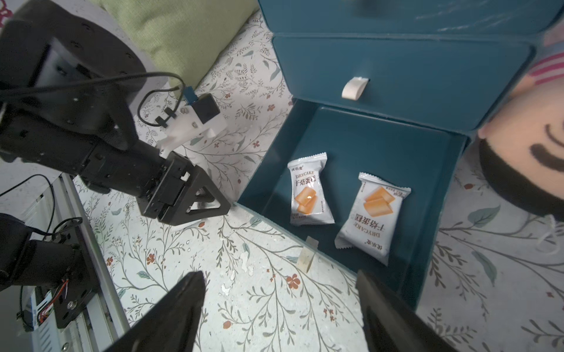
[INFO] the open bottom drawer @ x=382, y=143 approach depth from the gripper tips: 19.4 cm
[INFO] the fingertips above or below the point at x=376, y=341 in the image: above
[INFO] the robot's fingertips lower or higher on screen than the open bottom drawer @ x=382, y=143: lower
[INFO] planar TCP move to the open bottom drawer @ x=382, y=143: right: 13.7 cm, up: 0.2 cm
